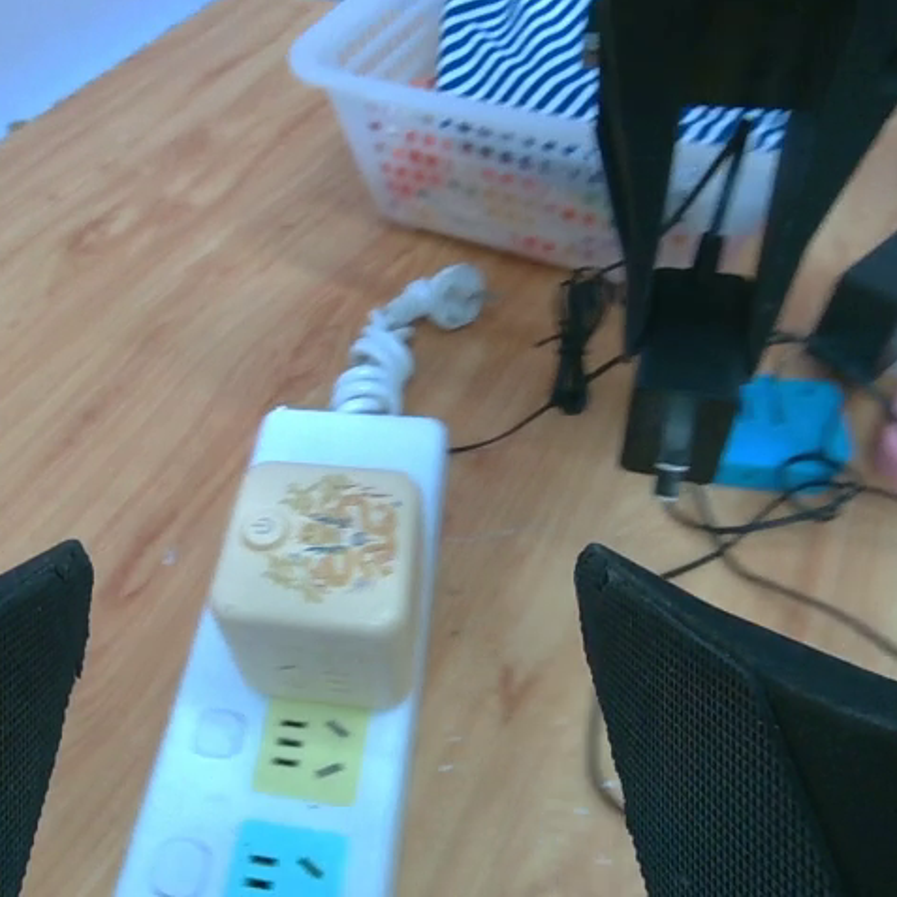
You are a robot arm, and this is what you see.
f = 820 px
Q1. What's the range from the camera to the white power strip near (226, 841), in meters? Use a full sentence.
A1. From where the picture was taken, the white power strip near (226, 841) is about 0.241 m away.

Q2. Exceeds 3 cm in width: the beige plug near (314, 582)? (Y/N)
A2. Y

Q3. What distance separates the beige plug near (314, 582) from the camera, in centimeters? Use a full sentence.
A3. From the lens, the beige plug near (314, 582) is about 22.7 cm away.

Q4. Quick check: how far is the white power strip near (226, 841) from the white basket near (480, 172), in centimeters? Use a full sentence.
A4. The direct distance between the white power strip near (226, 841) and the white basket near (480, 172) works out to 31.9 cm.

